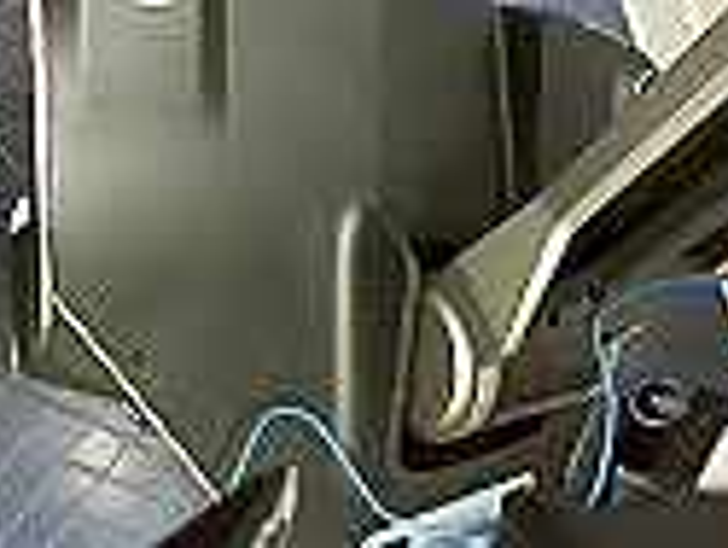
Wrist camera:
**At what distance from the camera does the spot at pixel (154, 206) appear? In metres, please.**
Around 0.307m.

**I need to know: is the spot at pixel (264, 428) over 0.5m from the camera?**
no

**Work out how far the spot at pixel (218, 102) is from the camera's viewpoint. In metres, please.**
Around 0.325m.

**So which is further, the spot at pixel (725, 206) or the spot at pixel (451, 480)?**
It would be the spot at pixel (451, 480).

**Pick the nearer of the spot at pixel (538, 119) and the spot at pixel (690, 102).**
Going with the spot at pixel (690, 102).

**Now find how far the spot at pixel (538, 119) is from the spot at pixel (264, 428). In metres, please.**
That's roughly 0.376m.

